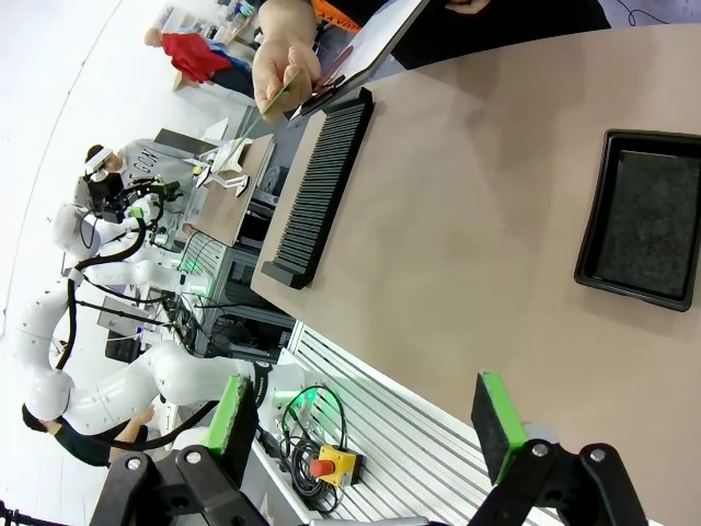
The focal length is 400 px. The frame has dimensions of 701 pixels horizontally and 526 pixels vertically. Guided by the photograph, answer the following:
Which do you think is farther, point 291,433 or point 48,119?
point 48,119

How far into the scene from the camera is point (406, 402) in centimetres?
75.4

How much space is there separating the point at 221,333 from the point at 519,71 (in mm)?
2339

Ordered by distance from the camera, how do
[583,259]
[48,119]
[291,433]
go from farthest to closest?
1. [48,119]
2. [291,433]
3. [583,259]

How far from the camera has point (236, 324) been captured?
250.9 cm

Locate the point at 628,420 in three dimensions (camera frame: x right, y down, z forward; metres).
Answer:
(0.281, 0.152, 0.310)

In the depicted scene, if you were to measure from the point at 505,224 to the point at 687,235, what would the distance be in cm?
25.0

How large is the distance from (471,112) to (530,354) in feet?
1.338

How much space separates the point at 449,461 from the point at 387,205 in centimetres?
48.4

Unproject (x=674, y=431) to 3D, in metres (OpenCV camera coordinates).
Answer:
(0.313, 0.156, 0.265)

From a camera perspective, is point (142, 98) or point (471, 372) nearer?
point (471, 372)

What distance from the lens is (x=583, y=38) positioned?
44.8 centimetres

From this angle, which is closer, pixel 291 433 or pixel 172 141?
pixel 291 433

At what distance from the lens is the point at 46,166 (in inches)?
136.04

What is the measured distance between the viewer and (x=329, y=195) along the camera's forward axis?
859mm

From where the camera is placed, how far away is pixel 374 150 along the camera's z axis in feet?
2.653

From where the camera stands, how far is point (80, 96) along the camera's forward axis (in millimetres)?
3522

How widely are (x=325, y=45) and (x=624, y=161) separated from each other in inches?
164.36

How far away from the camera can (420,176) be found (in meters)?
0.672

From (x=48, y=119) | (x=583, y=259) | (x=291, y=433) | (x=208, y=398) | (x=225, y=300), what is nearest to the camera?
(x=583, y=259)

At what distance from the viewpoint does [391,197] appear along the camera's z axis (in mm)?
718

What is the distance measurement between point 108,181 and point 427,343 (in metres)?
0.726

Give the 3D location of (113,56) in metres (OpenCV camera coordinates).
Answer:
(-2.871, -2.578, 3.623)
